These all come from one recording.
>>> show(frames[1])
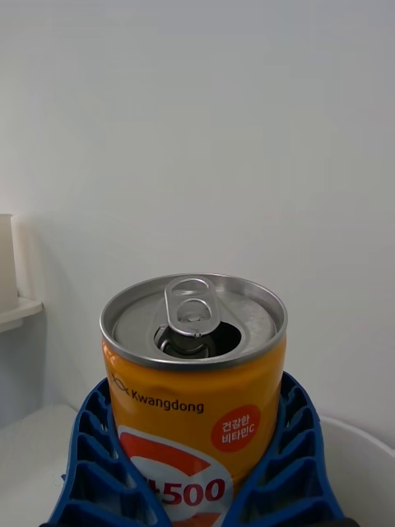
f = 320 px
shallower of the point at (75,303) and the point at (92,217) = point at (92,217)
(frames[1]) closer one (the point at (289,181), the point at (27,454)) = point at (289,181)
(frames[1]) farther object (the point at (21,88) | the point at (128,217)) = point at (21,88)
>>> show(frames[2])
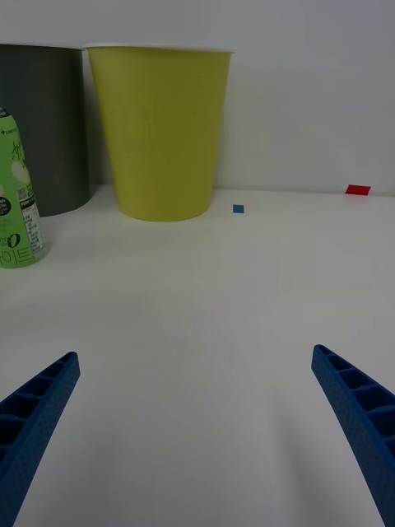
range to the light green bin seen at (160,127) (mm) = 420
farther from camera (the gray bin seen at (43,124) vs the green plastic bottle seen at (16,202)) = gray bin
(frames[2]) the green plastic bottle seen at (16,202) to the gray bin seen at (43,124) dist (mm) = 161
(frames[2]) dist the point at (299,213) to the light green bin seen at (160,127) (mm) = 270
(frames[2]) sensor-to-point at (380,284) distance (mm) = 369
